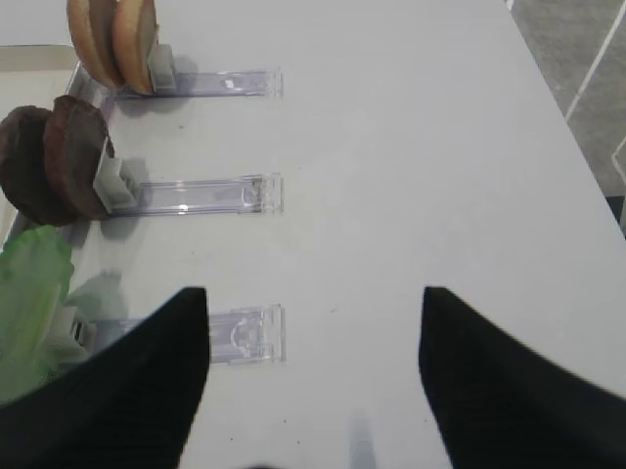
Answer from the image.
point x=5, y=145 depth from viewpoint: 12.6 inches
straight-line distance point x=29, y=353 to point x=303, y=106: 12.4 inches
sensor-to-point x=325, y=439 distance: 11.6 inches
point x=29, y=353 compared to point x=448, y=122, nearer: point x=29, y=353
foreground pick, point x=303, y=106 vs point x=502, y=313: point x=502, y=313
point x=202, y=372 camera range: 4.6 inches
